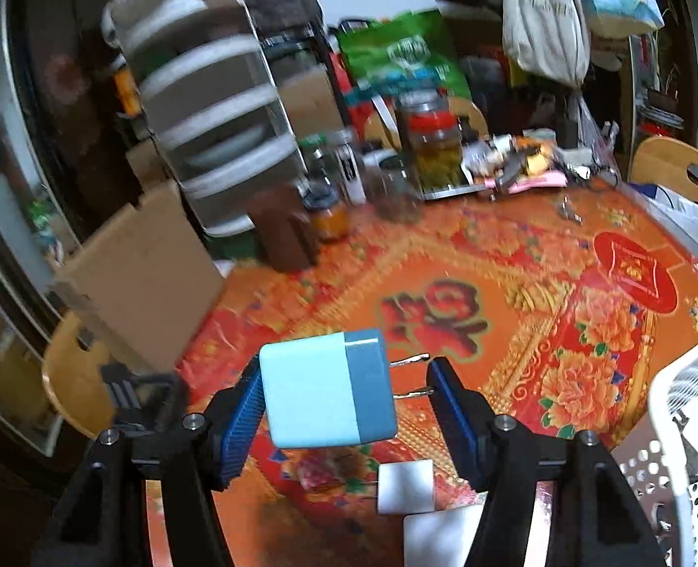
In this image, the depth of the spot at x=453, y=475 is roughly 20.6 centimetres.
The spot at x=353, y=485 appears at a camera distance of 22.2 centimetres.
From where the picture was taken, the spot at x=547, y=104 is about 66.9 centimetres away.
